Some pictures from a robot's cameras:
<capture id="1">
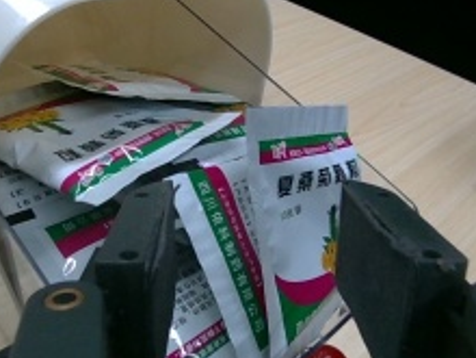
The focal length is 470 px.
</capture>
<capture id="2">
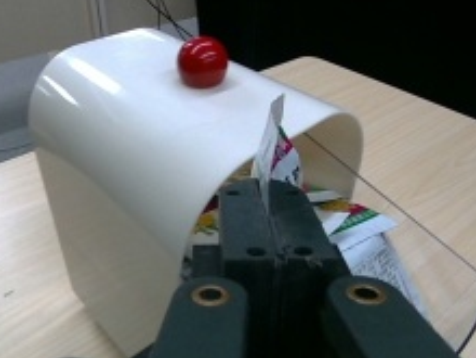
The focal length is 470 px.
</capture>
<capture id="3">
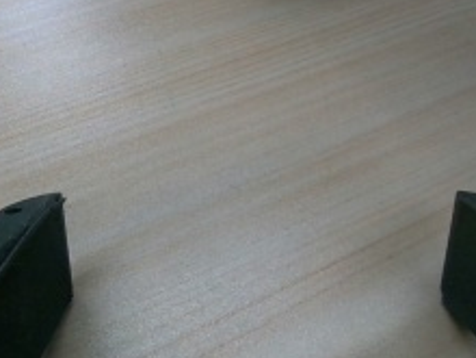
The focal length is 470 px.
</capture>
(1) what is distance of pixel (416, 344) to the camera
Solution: 0.114 m.
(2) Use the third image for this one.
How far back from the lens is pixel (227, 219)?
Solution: 0.126 m.
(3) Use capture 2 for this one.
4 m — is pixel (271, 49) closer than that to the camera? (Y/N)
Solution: Y.
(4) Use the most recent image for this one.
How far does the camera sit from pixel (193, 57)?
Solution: 0.157 m.
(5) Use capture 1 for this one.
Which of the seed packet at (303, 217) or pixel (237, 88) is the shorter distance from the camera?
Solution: The seed packet at (303, 217).
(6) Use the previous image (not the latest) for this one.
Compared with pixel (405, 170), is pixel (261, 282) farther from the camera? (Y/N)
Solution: N.
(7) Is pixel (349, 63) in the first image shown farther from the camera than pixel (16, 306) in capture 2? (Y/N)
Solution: Y.
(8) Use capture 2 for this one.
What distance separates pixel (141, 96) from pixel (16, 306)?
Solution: 0.250 m.
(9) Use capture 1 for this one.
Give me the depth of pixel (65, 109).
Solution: 0.170 m.
